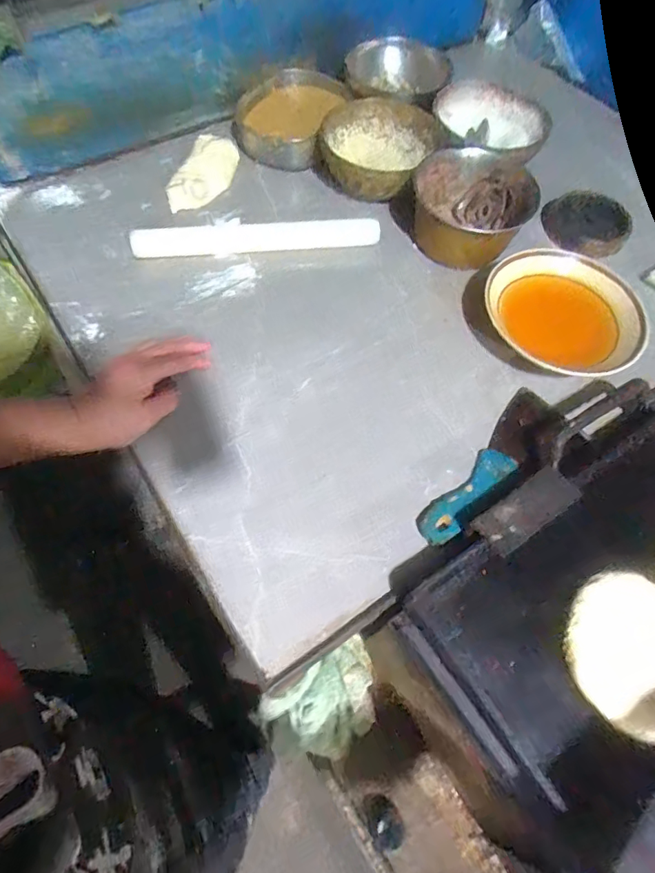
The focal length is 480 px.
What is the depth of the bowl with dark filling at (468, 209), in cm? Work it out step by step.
Endpoints: (414, 206), (539, 206)
Real size ≈ 15.3 cm
Size in the image = 539 − 414 = 125 px
Distance = focal length × real size ÷ size in the image = 480 × 15.3 ÷ 125 = 58.8 cm
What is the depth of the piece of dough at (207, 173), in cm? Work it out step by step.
Endpoints: (225, 137), (175, 213)
Real size ≈ 11.9 cm
Size in the image = √((225 − 175)² + (213 − 137)²) = 91 px
Distance = focal length × real size ÷ size in the image = 480 × 11.9 ÷ 91 = 62.8 cm
